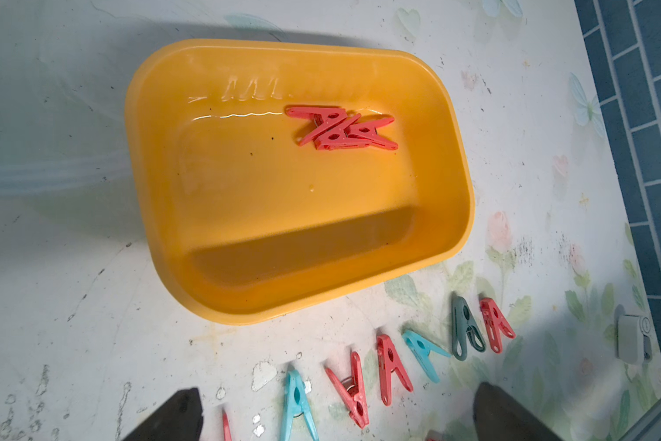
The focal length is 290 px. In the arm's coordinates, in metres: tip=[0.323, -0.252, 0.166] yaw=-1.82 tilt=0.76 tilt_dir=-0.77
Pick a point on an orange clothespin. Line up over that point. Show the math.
Orange clothespin: pixel (351, 391)
Going straight down, the gripper lands at: (254, 323)
Offset right in the picture ≈ 0.084 m
Offset up in the picture ≈ -0.057 m
Picture right, in the arm's axes = (cos(yaw), sin(yaw)) = (cos(-1.82), sin(-1.82)) = (-0.247, -0.969)
Picture up, in the arm's axes = (-sin(yaw), cos(yaw)) = (0.969, -0.247)
Move = offset right * picture right + offset up * picture up = 0.084 * (-0.247, -0.969) + (-0.057) * (0.969, -0.247) = (-0.076, -0.067) m
New position = tip + move = (0.323, -0.252) + (-0.076, -0.067) = (0.247, -0.319) m
Length of the move = sqrt((-0.076)^2 + (-0.067)^2) = 0.101 m
Lined up already (within 0.02 m)? 0.101 >= 0.02, so no
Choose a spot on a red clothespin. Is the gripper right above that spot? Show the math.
Red clothespin: pixel (493, 317)
Going straight down, the gripper lands at: (254, 323)
Offset right in the picture ≈ 0.255 m
Offset up in the picture ≈ -0.007 m (as if seen from straight overhead; perspective puts the point's pixel above the landing spot)
Picture right, in the arm's axes = (cos(yaw), sin(yaw)) = (cos(-1.82), sin(-1.82)) = (-0.247, -0.969)
Picture up, in the arm's axes = (-sin(yaw), cos(yaw)) = (0.969, -0.247)
Move = offset right * picture right + offset up * picture up = 0.255 * (-0.247, -0.969) + (-0.007) * (0.969, -0.247) = (-0.070, -0.245) m
New position = tip + move = (0.323, -0.252) + (-0.070, -0.245) = (0.253, -0.497) m
Length of the move = sqrt((-0.070)^2 + (-0.245)^2) = 0.255 m
Lined up (within 0.02 m)? 0.255 >= 0.02, so no
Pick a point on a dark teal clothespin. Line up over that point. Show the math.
Dark teal clothespin: pixel (464, 325)
Going straight down, the gripper lands at: (254, 323)
Offset right in the picture ≈ 0.207 m
Offset up in the picture ≈ -0.012 m
Picture right, in the arm's axes = (cos(yaw), sin(yaw)) = (cos(-1.82), sin(-1.82)) = (-0.247, -0.969)
Picture up, in the arm's axes = (-sin(yaw), cos(yaw)) = (0.969, -0.247)
Move = offset right * picture right + offset up * picture up = 0.207 * (-0.247, -0.969) + (-0.012) * (0.969, -0.247) = (-0.063, -0.198) m
New position = tip + move = (0.323, -0.252) + (-0.063, -0.198) = (0.260, -0.450) m
Length of the move = sqrt((-0.063)^2 + (-0.198)^2) = 0.208 m
Lined up already (within 0.02 m)? 0.208 >= 0.02, so no
